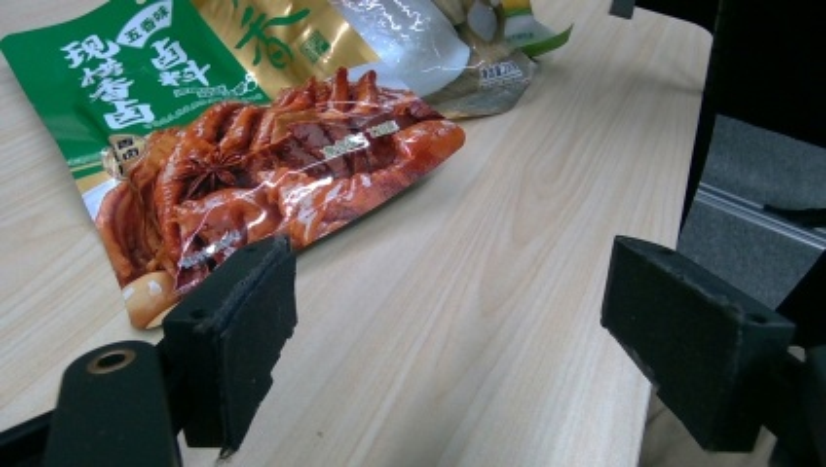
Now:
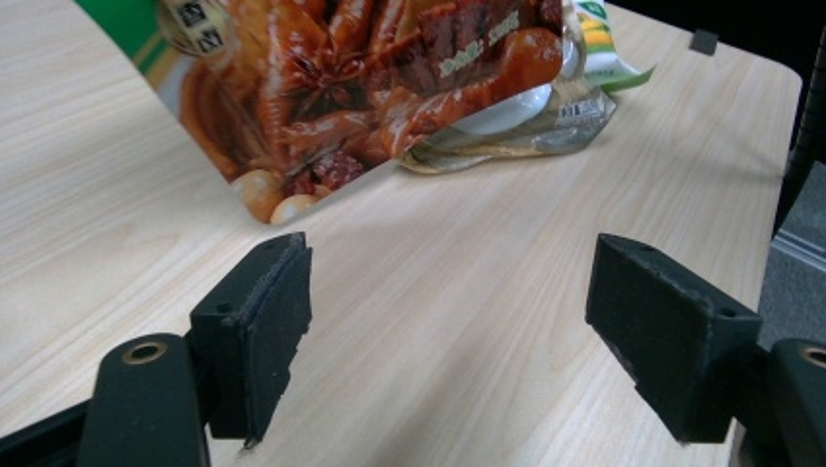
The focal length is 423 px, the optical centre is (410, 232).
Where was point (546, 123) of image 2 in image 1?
[469, 85]
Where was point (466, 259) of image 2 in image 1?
[395, 220]
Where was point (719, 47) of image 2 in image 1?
[636, 11]
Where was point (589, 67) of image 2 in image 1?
[508, 31]
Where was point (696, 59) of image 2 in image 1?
[616, 22]
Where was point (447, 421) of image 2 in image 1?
[378, 373]
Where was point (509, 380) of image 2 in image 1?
[440, 328]
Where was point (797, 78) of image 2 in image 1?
[707, 34]
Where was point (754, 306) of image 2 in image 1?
[674, 239]
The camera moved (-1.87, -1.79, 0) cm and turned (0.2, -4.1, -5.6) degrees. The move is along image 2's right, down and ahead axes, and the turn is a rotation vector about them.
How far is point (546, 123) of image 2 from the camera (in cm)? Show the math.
Same point in image 1: (469, 85)
Lens distortion: small
Without the rotation = (469, 85) rotated by (-0.2, 4.1, 5.6) degrees = (514, 93)
Parallax in x = 514 - 546 = -32 px
Pixels from centre = 514 - 410 = 104 px
Depth = (focal length · move right - pixels from centre · move ahead) / parallax = (423 · (-1.87) - 104 · 0) / (-32) = (-791.01 - 0) / (-32) = -791.01 / (-32) = 24.7 cm
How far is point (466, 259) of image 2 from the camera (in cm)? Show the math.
Same point in image 1: (395, 220)
Lens distortion: small
Without the rotation = (395, 220) rotated by (-0.2, 4.1, 5.6) degrees = (426, 222)
Parallax in x = 426 - 466 = -40 px
Pixels from centre = 426 - 410 = 16 px
Depth = (focal length · move right - pixels from centre · move ahead) / parallax = (423 · (-1.87) - 16 · 0) / (-40) = (-791.01 - 0) / (-40) = -791.01 / (-40) = 19.8 cm
